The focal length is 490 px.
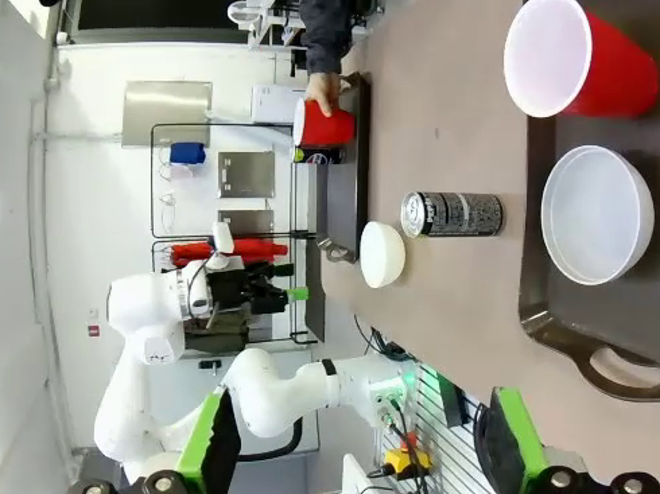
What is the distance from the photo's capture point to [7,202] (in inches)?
126.35

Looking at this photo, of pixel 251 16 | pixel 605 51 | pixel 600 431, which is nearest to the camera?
pixel 605 51

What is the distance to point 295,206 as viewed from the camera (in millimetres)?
4531

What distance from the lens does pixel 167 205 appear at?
4283 mm

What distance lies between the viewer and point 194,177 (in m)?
4.32

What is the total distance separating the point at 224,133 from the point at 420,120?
153.55 inches

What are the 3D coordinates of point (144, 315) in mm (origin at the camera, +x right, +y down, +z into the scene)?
(-304, 110, 757)

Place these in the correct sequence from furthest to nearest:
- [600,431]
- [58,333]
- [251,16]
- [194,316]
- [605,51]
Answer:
1. [58,333]
2. [251,16]
3. [194,316]
4. [600,431]
5. [605,51]

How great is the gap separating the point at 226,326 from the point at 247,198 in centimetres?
123.5

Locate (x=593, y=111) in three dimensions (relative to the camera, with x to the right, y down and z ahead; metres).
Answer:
(0.196, -0.104, 0.320)

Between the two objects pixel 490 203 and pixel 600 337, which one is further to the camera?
pixel 490 203

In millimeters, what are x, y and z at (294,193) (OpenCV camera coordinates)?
(-334, -502, 4523)

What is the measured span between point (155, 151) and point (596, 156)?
438.0 cm

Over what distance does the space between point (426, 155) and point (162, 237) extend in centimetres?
392.8

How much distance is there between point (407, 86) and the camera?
2.553 feet

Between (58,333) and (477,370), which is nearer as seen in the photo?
(477,370)

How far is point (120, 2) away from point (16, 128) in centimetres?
173.3

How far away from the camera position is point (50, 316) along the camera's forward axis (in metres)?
4.02

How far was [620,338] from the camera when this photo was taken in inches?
14.89

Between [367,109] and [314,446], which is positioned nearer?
[367,109]

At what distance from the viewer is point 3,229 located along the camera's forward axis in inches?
121.87

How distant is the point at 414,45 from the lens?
0.75 m

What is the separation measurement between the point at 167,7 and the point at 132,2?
1.250 feet
